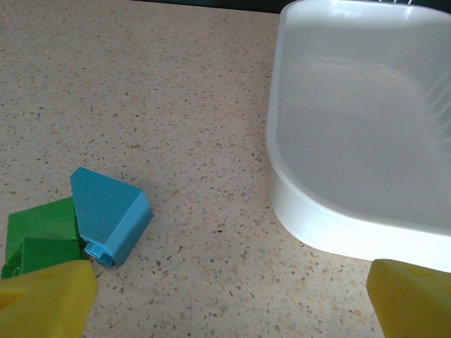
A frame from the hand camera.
- If the gripper moves right in the camera's view, relative to the light blue brick at x=109, y=211 is it heading toward it or away from it?
= away from it
- Turning the photo upside down by spinning it 180 degrees, on which side would the white tray at x=338, y=218 appear, right or left?
= left
- Which side should I shove the light blue brick at x=109, y=211 from, right or left, so it slides out of the frame across the closer side edge?
= right
- Swiping the green brick at x=42, y=236 toward the gripper: right or left, from the camera's view?
= right
- A person stands in front of the camera, facing it. Which of their hands, right or left, is farther from the green brick at x=42, y=236?
= left
